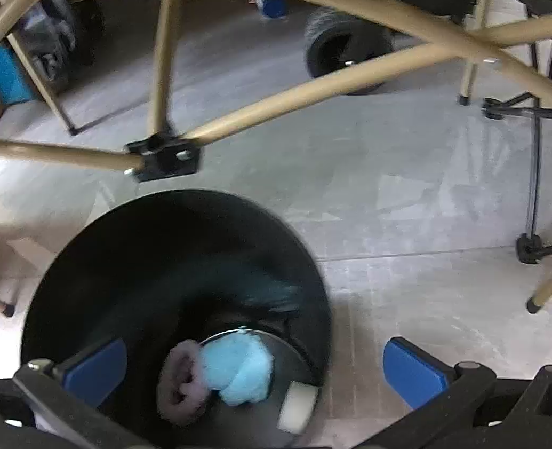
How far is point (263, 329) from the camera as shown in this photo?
0.492m

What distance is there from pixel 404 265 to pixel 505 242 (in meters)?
0.175

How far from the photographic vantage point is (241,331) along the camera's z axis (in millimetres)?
472

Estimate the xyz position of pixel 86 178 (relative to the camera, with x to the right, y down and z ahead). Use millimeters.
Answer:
(-364, -93, 703)

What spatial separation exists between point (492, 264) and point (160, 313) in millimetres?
455

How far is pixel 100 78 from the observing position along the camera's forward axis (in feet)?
2.953

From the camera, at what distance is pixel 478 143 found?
25.29 inches

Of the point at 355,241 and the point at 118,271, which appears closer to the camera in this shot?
the point at 118,271

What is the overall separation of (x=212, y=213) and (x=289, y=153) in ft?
1.287

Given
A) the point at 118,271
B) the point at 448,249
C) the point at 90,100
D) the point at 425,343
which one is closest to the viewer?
the point at 118,271

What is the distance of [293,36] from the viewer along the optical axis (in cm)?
88.0

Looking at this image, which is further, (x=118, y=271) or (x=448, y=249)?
(x=448, y=249)

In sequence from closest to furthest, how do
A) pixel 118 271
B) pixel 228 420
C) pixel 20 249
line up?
1. pixel 118 271
2. pixel 228 420
3. pixel 20 249

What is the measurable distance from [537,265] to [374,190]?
11.24 inches

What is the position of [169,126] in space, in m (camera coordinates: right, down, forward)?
(-0.074, -0.069, 0.268)

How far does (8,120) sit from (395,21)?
1.085 m

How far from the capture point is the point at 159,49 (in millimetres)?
283

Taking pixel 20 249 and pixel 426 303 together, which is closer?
pixel 426 303

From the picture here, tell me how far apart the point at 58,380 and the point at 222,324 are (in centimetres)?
41.5

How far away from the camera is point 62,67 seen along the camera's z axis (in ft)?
2.210

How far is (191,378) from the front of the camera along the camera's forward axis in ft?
1.430

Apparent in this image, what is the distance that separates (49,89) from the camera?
0.684m

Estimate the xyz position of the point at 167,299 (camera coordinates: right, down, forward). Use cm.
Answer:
(-11.2, 7.7, 39.6)
